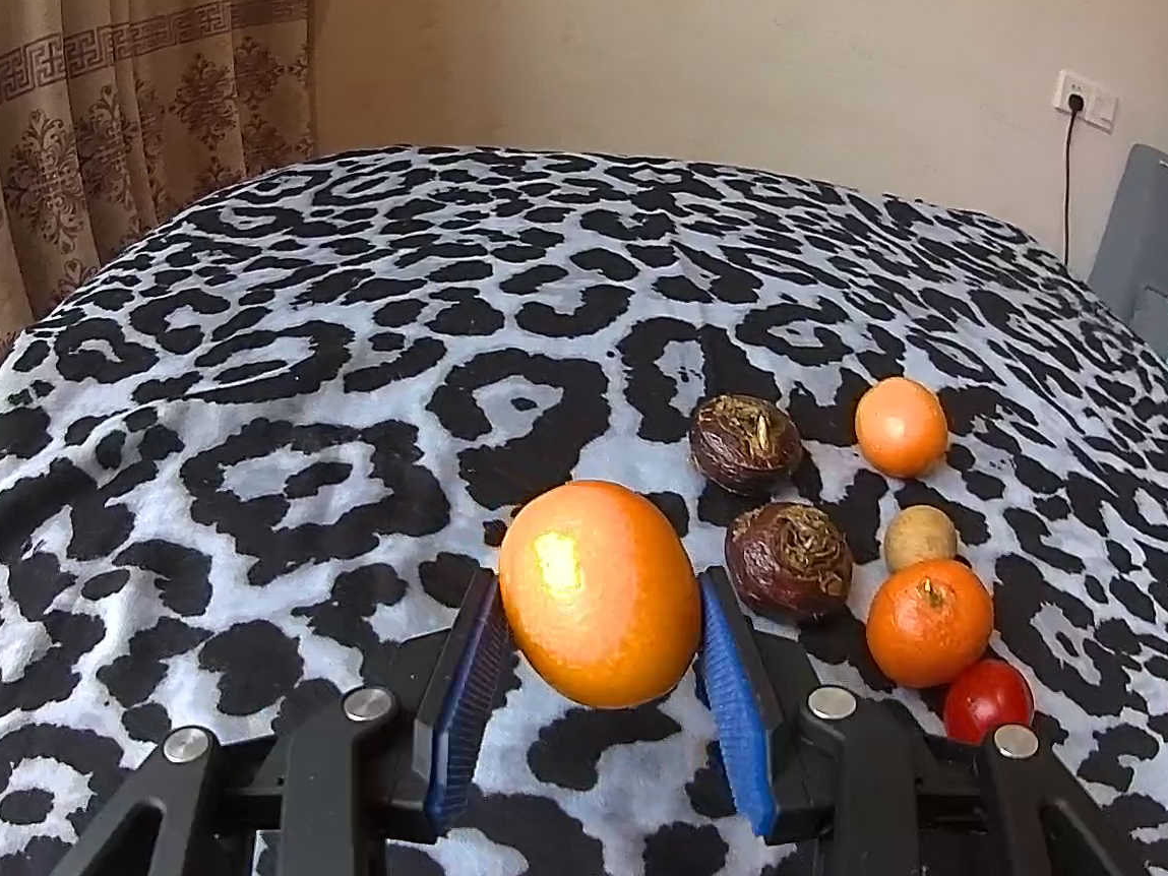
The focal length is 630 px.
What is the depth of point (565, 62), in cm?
96.8
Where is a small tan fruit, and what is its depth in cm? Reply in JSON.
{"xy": [919, 536], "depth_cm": 18.1}
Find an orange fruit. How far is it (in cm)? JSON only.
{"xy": [597, 581], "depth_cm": 10.1}
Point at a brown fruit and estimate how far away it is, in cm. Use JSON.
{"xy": [789, 559], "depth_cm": 17.4}
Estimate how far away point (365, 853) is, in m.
0.049
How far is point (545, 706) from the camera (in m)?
0.152
